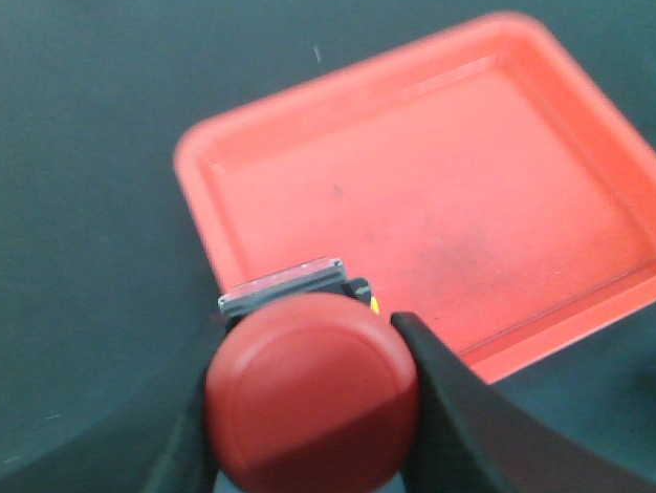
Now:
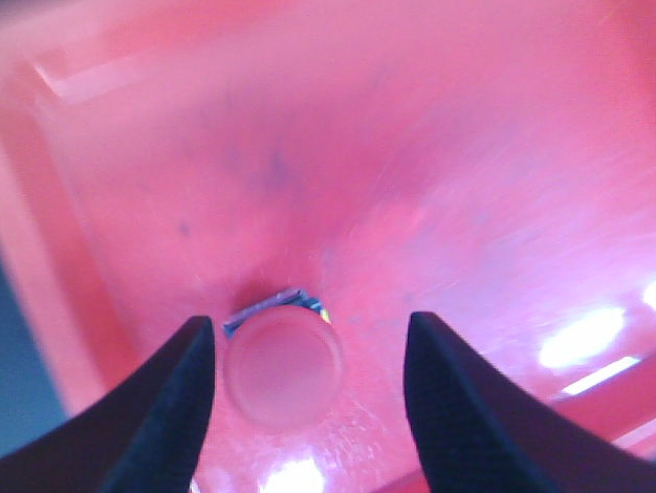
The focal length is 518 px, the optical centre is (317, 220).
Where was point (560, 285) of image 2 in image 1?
[533, 248]
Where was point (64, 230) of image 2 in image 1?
[224, 219]
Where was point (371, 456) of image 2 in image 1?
hidden
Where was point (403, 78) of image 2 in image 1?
[416, 135]
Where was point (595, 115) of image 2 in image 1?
[542, 149]
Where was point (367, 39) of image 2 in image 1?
[392, 117]
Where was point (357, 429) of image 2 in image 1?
hidden
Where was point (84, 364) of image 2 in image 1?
[237, 280]
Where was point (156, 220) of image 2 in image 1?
[273, 217]
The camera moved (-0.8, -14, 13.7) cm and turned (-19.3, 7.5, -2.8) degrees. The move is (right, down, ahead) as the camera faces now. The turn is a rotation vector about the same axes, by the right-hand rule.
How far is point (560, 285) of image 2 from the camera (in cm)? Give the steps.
Same point in image 1: (533, 248)
Lens distortion: small
Without the rotation = (533, 248) rotated by (19.3, -7.5, 2.8) degrees = (465, 81)
Shift in y = 81 - 285 = -204 px
Pixels from centre = 81 - 220 = -139 px
Depth = (focal length × move down - pixels from centre × move ahead) / shift = (518 × (-14) - (-139) × 13.7) / (-204) = (-7252 - (-1904.3)) / (-204) = -5347.7 / (-204) = 26.2 cm
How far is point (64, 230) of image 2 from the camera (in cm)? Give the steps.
Same point in image 1: (224, 219)
Lens distortion: small
Without the rotation = (224, 219) rotated by (19.3, -7.5, 2.8) degrees = (148, 27)
Shift in y = 27 - 230 = -203 px
Pixels from centre = 27 - 220 = -193 px
Depth = (focal length × move down - pixels from centre × move ahead) / shift = (518 × (-14) - (-193) × 13.7) / (-203) = (-7252 - (-2644.1)) / (-203) = -4607.9 / (-203) = 22.7 cm
